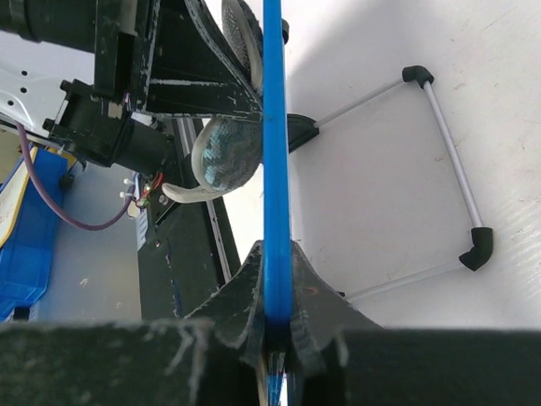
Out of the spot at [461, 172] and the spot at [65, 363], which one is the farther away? the spot at [461, 172]
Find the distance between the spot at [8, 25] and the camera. 7.7 inches
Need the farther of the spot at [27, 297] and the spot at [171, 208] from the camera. the spot at [27, 297]
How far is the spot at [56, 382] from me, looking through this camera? 1.3 inches
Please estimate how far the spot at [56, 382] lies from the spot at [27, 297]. 30.3 inches
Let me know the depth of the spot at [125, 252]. 20.8 inches
